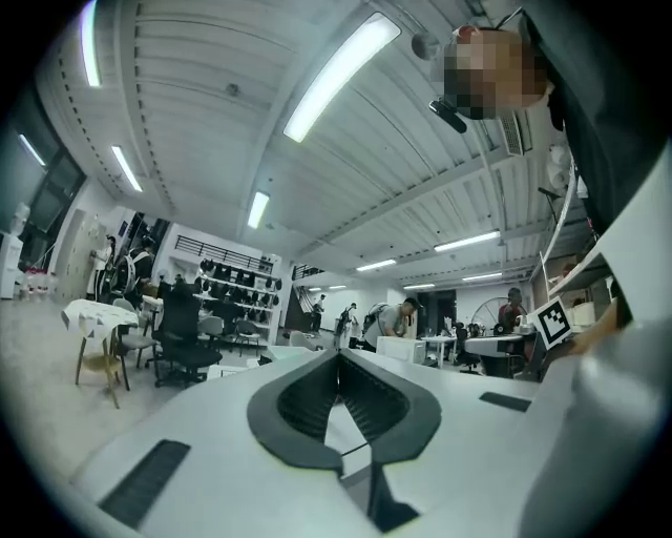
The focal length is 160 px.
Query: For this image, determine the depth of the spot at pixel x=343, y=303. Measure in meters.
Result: 4.742
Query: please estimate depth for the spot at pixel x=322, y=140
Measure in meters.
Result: 1.452
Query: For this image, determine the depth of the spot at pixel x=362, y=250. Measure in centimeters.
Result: 399.5
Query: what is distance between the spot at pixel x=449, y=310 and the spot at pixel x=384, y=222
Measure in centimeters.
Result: 335.8
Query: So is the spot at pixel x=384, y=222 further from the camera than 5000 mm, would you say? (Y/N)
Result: N
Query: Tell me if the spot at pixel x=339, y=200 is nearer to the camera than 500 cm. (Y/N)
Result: Y
